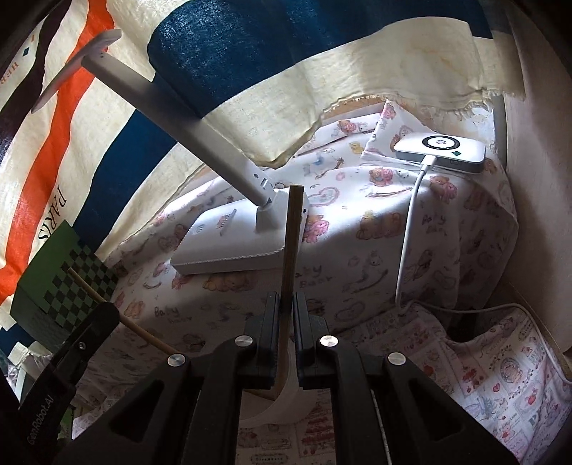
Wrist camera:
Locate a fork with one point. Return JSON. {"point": null}
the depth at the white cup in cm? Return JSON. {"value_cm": 12.9}
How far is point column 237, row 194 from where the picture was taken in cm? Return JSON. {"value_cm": 24.3}
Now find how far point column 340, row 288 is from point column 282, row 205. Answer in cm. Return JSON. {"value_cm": 9.2}
